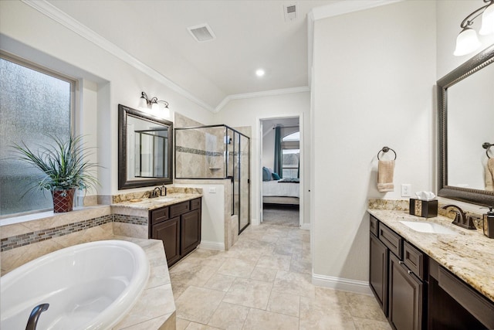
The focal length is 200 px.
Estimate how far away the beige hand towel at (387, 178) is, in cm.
179.3
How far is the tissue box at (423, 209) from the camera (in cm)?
157.1
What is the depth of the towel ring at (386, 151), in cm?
185.6
